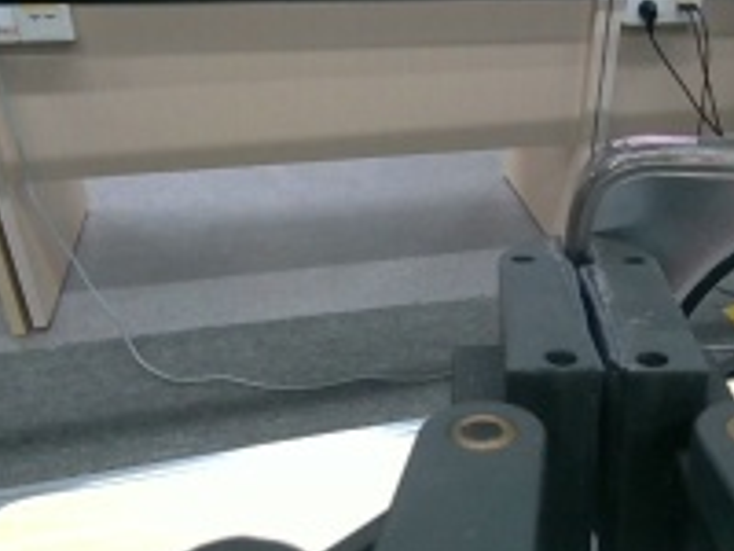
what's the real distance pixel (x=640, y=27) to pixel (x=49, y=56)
Roughly 1.11 m in a straight line.
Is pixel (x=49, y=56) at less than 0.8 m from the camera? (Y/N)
N.
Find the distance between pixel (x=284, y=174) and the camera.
Estimated at 2.41 m.
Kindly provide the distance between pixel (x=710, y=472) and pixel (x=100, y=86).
About 1.61 m, straight-line.
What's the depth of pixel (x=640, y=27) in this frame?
About 1.55 m from the camera.
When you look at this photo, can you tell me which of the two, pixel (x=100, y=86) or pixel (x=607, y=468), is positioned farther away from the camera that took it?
Pixel (x=100, y=86) is the farther one.
